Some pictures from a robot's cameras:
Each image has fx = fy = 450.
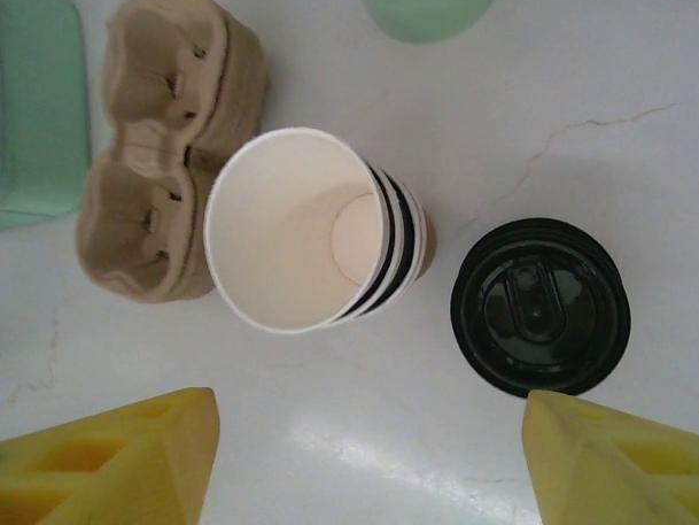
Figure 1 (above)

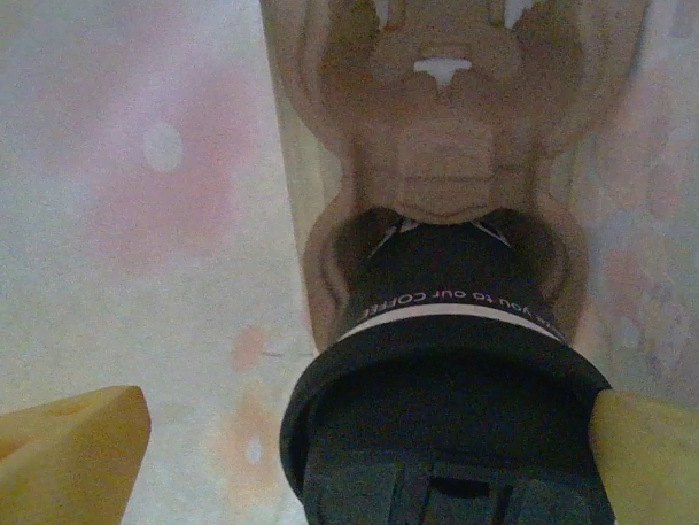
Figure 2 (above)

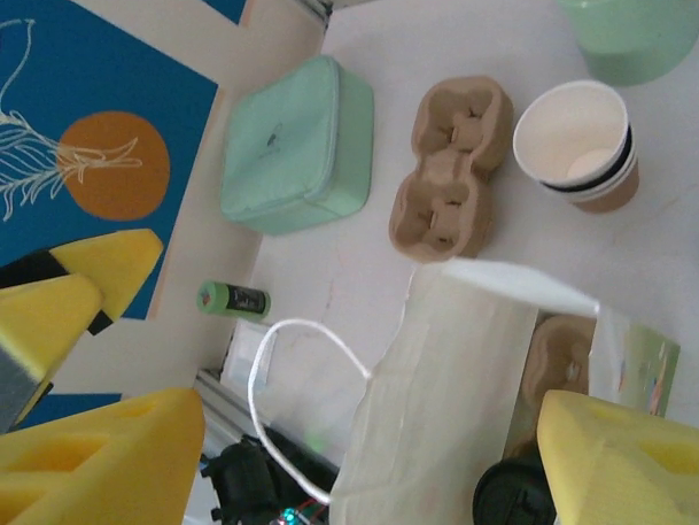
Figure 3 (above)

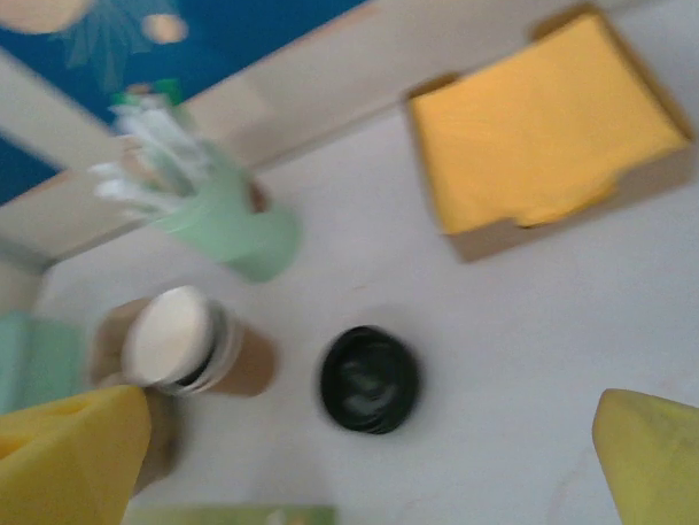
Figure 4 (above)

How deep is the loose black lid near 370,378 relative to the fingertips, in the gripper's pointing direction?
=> The loose black lid near 370,378: 234 millimeters.
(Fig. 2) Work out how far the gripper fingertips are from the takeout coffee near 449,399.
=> Roughly 16 millimeters.
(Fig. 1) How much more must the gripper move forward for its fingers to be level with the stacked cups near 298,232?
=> 169 millimeters from the fingertips.
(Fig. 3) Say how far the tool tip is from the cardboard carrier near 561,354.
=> 392 millimeters away.
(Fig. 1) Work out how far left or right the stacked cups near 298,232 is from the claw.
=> My estimate is 41 millimeters left.
